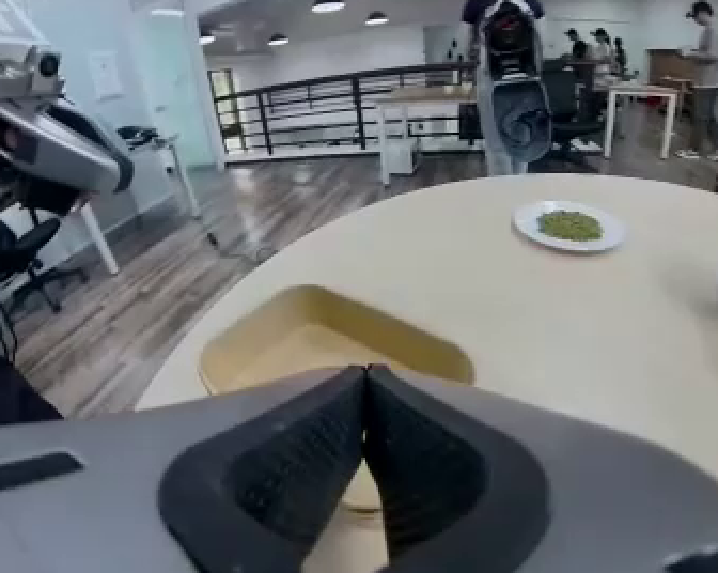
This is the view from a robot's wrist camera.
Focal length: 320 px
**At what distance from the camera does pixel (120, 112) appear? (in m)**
around 2.596m

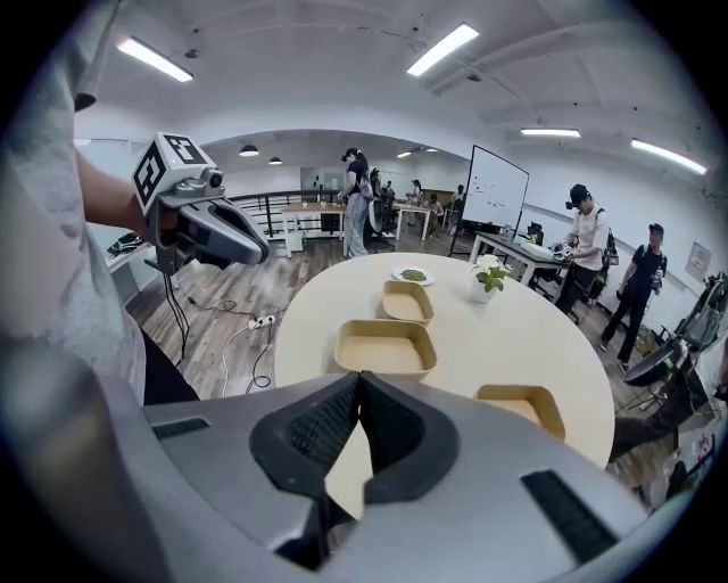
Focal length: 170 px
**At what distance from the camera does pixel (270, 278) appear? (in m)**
around 2.088m

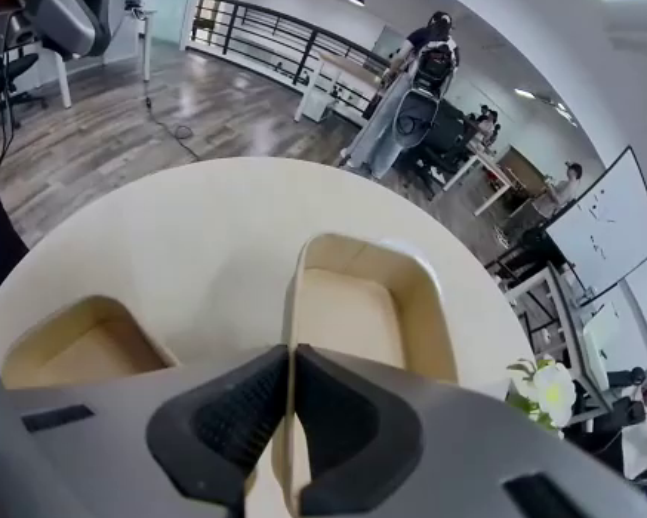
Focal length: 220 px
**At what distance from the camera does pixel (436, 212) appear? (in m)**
around 2.554m

